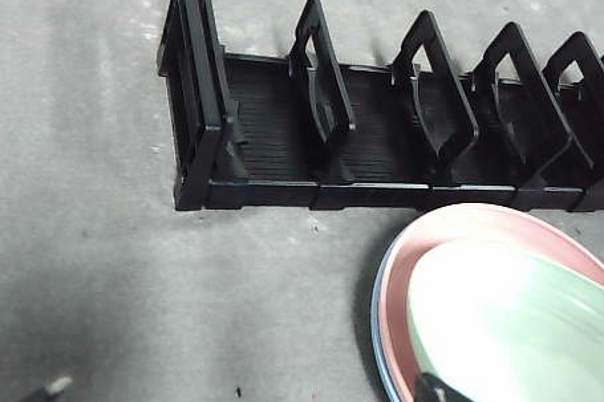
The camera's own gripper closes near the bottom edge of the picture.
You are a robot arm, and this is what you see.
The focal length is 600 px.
On which side, left or right, of the fingers is the green plate located at 539,341?
Answer:
right
what's the forward distance to the black plate rack located at 405,132 from the fingertips along the approach axis
Use m. Digits only.
Answer:
0.339
Determine whether the black plate rack located at 405,132 is positioned to the right of the gripper in the frame.
Answer:
yes
How far does the arm still need to advance before the fingertips are even with the green plate located at 539,341, in m? Digits only.
Answer:
0.247
